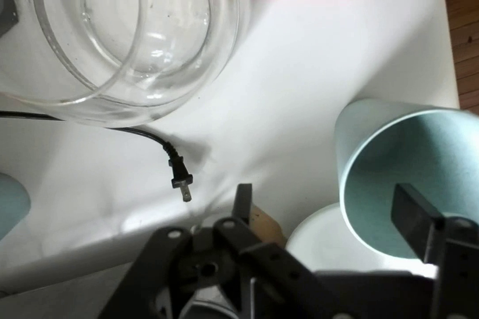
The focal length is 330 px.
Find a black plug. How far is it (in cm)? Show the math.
Location: (182, 180)
Edge pixels: (178, 155), (185, 201)
Apparent size = √((185 - 178)² + (201 - 155)²) = 47 px
True size ≈ 4.2 cm
Distance = focal length · true size / apparent size = 330 · 4.2 / 47 = 29.5 cm
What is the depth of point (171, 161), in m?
0.29
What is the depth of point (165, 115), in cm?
29.1
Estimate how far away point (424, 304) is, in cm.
8.3
